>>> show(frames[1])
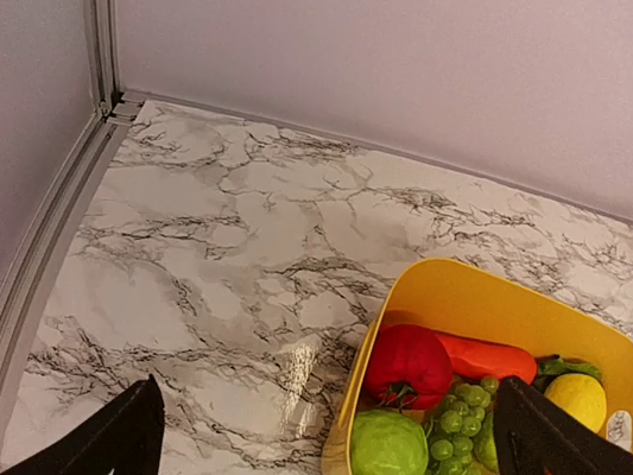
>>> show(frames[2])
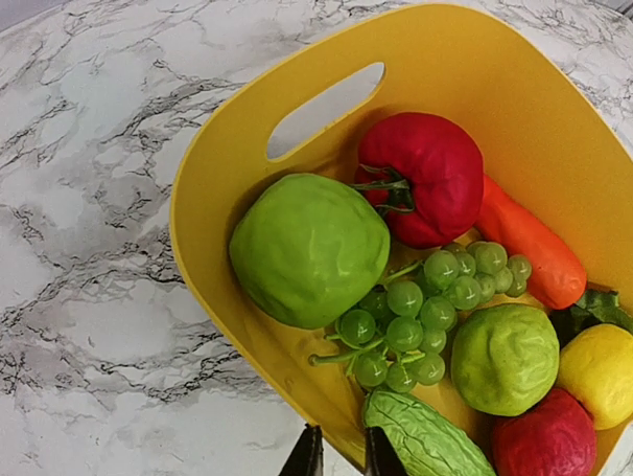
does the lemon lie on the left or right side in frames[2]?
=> Right
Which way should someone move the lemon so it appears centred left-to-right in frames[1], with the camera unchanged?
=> Left
